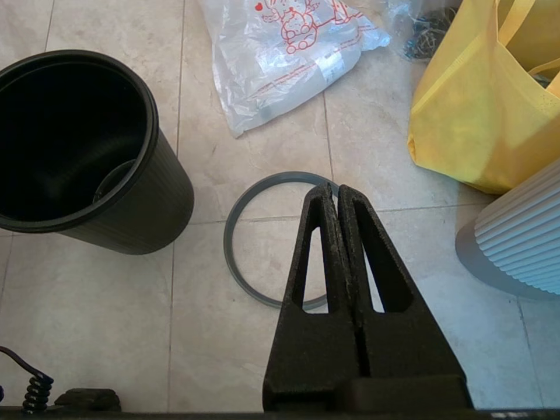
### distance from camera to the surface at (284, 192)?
708 millimetres

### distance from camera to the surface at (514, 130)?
467 millimetres

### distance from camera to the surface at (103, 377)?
636 millimetres

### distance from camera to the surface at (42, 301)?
684 millimetres

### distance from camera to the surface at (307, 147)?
727 millimetres

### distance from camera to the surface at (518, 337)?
621 millimetres

